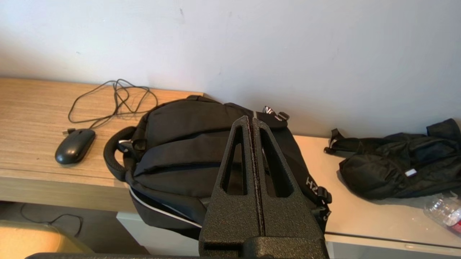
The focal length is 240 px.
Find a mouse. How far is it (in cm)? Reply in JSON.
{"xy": [75, 146], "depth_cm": 58.9}
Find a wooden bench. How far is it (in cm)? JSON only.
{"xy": [25, 107], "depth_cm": 72.2}
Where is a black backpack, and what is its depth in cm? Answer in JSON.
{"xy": [202, 151], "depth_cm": 45.5}
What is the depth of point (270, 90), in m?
0.736
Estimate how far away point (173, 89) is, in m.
0.776
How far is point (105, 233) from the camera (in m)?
1.287
